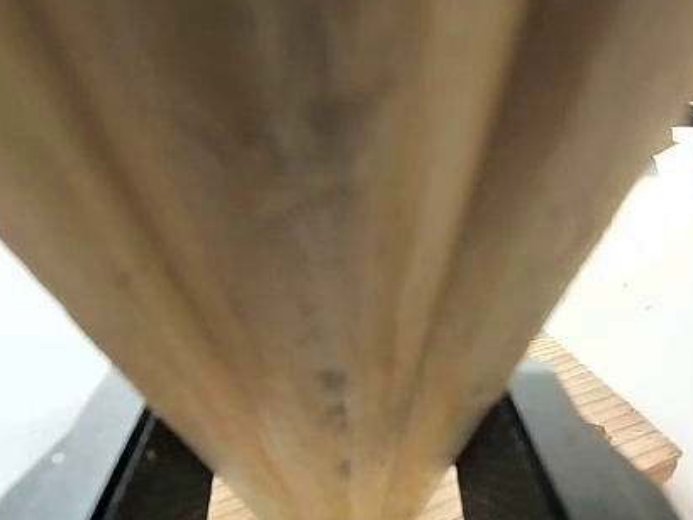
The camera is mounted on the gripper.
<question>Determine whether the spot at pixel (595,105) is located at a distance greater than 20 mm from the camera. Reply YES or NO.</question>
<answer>YES</answer>
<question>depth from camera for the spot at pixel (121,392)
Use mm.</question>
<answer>It's roughly 73 mm from the lens.</answer>
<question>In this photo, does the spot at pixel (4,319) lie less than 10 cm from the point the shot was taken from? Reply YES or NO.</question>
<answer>NO</answer>
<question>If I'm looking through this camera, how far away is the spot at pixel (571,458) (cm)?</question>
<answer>It's 6.0 cm away.</answer>
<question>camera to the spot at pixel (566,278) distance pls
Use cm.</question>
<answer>5.6 cm, roughly.</answer>
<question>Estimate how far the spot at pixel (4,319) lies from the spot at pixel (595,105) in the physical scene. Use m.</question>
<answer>Straight line: 0.343 m.</answer>
